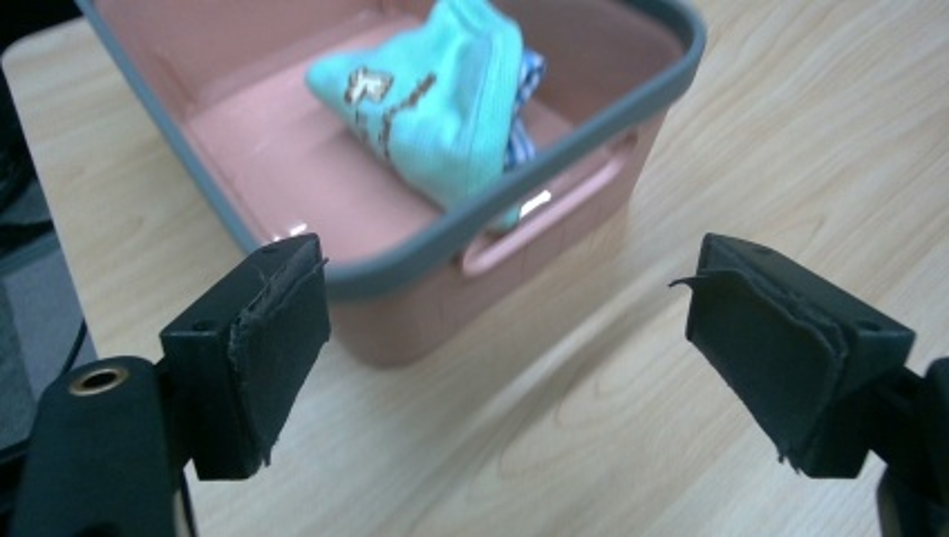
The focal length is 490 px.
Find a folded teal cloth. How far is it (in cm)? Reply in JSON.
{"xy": [448, 101], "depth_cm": 23.0}
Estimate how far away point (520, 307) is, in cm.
22.7
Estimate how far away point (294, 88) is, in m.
0.320
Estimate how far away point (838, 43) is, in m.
0.322
